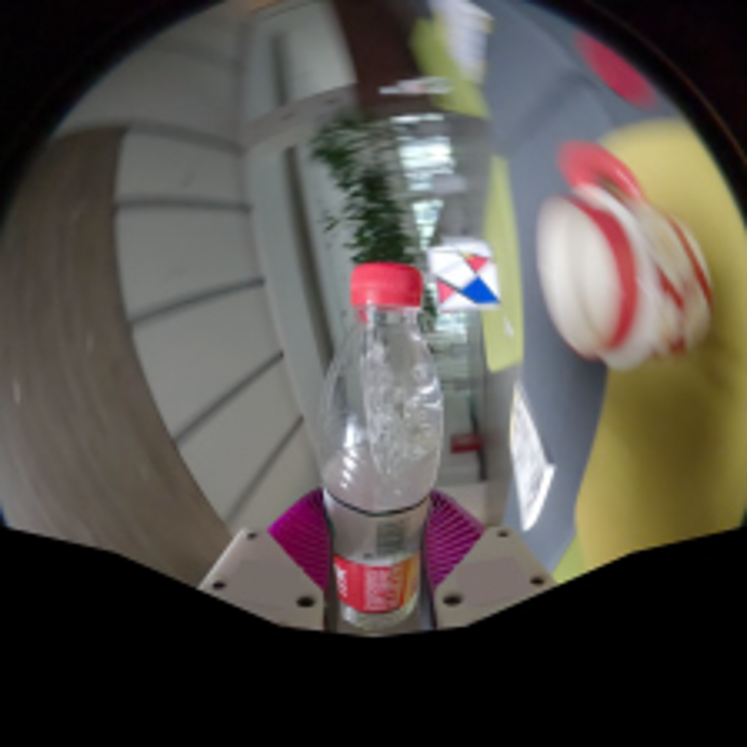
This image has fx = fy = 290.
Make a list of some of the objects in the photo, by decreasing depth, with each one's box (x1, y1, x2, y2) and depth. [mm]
green plant: [310, 113, 437, 327]; 3183 mm
white paper sign: [427, 237, 500, 313]; 894 mm
white paper sign: [510, 387, 554, 530]; 595 mm

